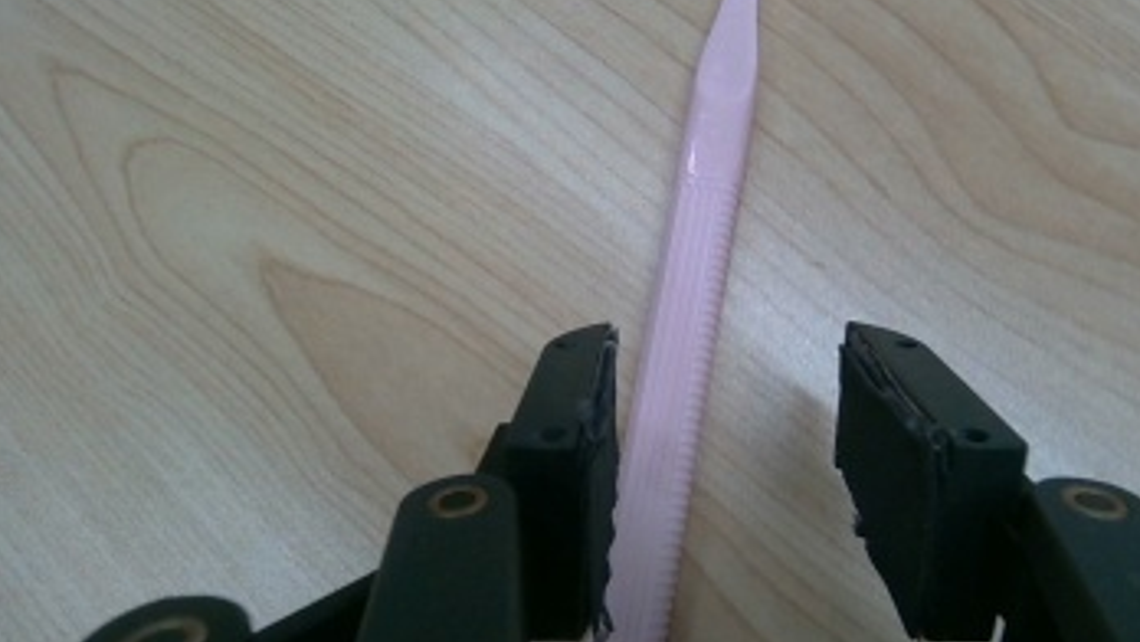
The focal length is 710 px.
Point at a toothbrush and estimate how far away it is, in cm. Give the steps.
Location: (656, 463)
Edge pixels: (658, 306), (719, 316)
Size in pixels = √((719 − 658)² + (316 − 306)²) = 62 px
Real size ≈ 1.2 cm
Distance = focal length × real size / size in pixels = 710 × 1.2 / 62 = 13.7 cm
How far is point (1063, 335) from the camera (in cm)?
12.9
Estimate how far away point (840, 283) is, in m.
0.134
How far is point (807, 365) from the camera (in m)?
0.130
